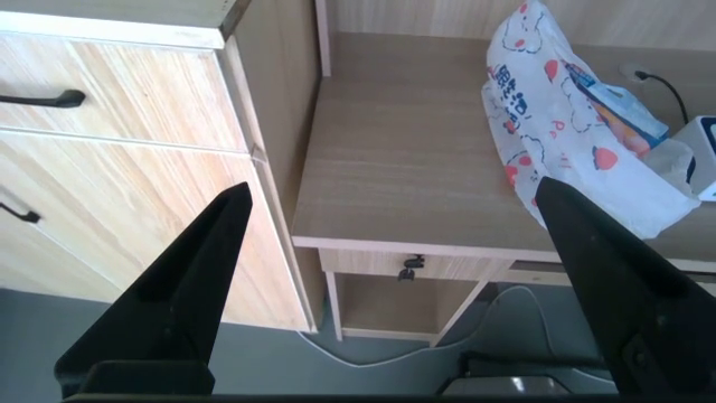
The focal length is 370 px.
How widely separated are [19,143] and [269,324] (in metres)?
0.71

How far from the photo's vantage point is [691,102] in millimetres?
654

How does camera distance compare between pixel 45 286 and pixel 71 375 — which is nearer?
pixel 71 375

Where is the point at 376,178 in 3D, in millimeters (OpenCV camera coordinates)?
(27, -43, 537)

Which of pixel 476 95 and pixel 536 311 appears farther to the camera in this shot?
pixel 536 311

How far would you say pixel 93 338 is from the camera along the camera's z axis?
0.07 metres

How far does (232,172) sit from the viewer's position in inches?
17.60

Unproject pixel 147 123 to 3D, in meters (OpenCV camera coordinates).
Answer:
(-0.223, -0.089, 0.389)

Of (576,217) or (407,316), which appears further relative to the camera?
(407,316)

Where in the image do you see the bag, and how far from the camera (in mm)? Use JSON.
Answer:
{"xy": [561, 101], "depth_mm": 460}

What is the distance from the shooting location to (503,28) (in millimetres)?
567

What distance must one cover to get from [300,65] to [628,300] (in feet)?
1.74

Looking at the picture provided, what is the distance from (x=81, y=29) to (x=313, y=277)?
632mm

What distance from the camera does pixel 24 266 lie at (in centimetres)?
91.9

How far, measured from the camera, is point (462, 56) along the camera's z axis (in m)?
0.71

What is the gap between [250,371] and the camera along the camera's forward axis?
3.421ft

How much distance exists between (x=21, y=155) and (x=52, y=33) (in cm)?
24.4

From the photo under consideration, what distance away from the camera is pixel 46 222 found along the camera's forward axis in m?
0.63
